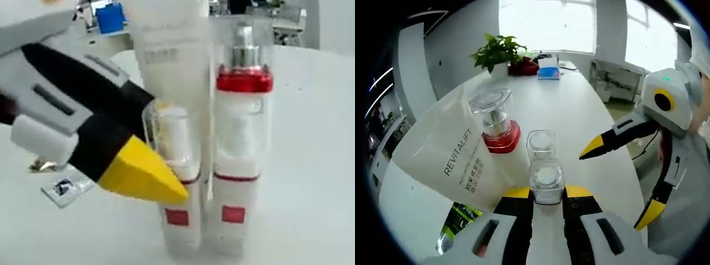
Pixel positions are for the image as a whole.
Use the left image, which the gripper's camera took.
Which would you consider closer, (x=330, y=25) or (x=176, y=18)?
(x=176, y=18)

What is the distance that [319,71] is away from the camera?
597 millimetres

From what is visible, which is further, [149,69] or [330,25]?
[330,25]

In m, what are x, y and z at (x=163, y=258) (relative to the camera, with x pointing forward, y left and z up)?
(0.179, 0.009, -0.099)

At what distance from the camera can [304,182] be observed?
0.24m

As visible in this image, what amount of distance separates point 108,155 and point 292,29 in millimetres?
2378

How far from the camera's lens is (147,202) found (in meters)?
0.24

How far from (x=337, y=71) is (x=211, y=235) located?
0.68 metres

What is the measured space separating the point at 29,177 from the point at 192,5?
302mm

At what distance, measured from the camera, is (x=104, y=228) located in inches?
8.37

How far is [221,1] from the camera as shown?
3908mm

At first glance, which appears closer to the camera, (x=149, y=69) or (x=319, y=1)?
(x=149, y=69)

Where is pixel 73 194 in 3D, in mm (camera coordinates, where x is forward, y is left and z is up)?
(261, 118, -69)

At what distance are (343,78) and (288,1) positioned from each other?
16.268ft

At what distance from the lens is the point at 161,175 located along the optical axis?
123 millimetres

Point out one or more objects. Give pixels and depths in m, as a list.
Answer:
- white Revitalift tube (171, 37): 0.159 m
- small bottle (180, 230): 0.160 m
- taller red-collared pump bottle (238, 144): 0.132 m

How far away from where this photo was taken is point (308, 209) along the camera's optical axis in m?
0.21

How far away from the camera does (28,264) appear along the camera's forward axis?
0.18 metres
